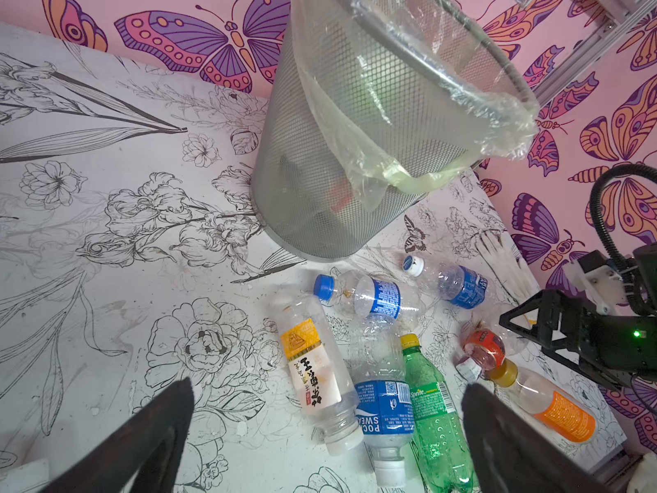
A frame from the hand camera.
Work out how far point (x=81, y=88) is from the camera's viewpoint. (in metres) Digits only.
0.385
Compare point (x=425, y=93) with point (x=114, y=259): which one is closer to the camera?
point (x=425, y=93)
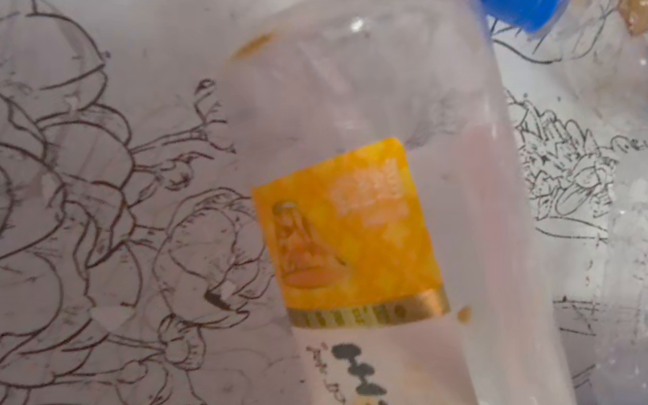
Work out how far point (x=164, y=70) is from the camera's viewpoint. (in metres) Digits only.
0.147
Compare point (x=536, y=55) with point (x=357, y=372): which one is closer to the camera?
point (x=357, y=372)
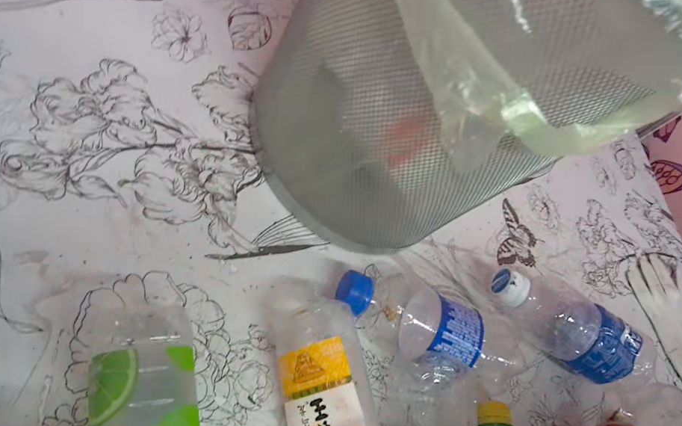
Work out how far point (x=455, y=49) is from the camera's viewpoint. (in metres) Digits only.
0.261
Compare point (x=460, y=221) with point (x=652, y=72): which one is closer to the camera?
point (x=652, y=72)
